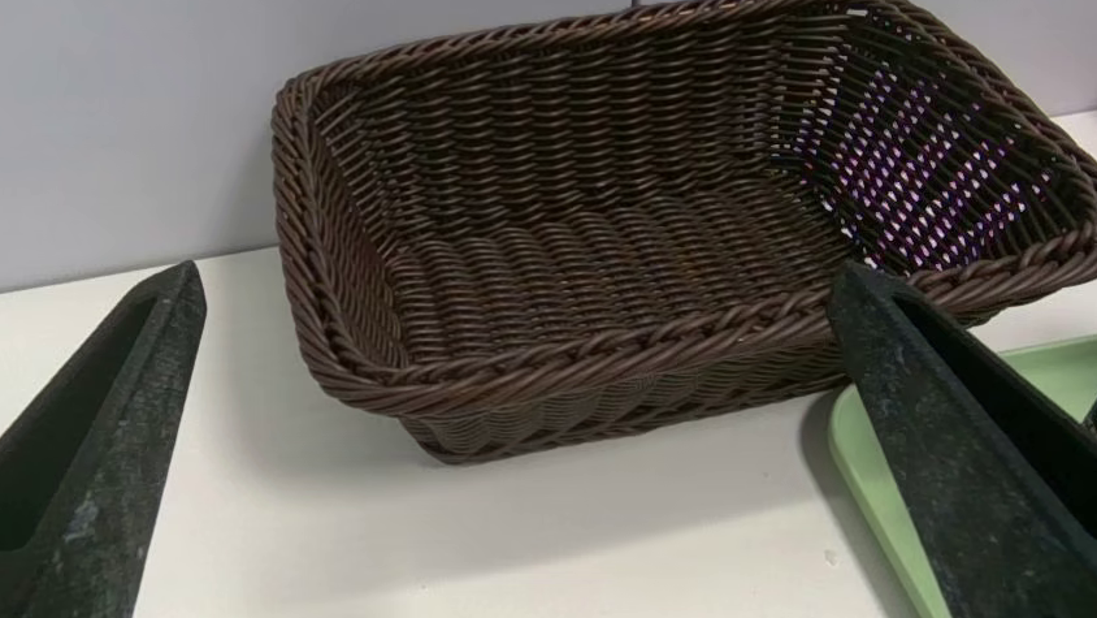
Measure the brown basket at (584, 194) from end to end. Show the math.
Actual size ≈ 29.7 cm
Edge pixels: (287, 280), (1071, 140)
Size in pixels = √((1071 - 287)² + (280 - 140)²) = 796 px
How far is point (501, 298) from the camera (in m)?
0.41
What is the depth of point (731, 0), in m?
0.39
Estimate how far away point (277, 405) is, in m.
0.39
